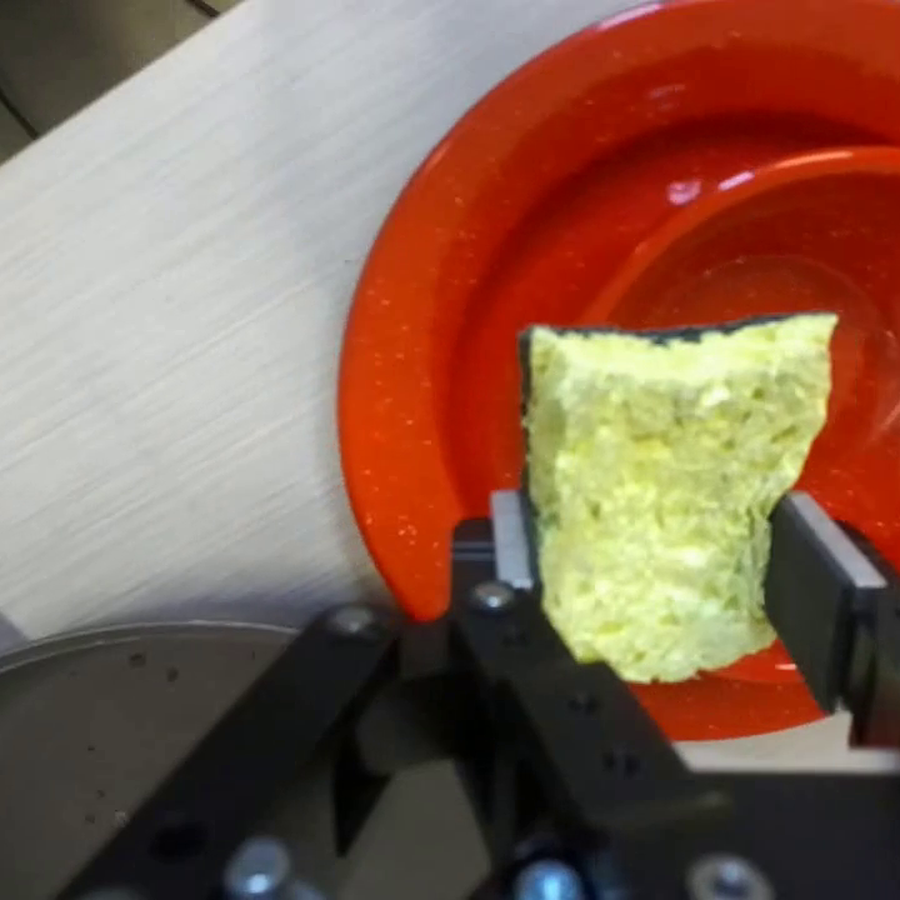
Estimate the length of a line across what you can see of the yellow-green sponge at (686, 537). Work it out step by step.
Real size: about 6.4 cm
Opposite edges: (678, 333), (692, 678)
Size in pixels = sqrt((692 - 678)^2 + (678 - 333)^2) = 345 px
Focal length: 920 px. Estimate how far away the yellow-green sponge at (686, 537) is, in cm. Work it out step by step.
Distance from the camera = focal length * real size / size in pixels = 920 * 6.4 / 345 = 17.1 cm
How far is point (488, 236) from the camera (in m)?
0.278
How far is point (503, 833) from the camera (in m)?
0.112
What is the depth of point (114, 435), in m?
0.318
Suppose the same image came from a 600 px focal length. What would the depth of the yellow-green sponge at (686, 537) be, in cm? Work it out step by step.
Distance from the camera = focal length * real size / size in pixels = 600 * 6.4 / 345 = 11.1 cm
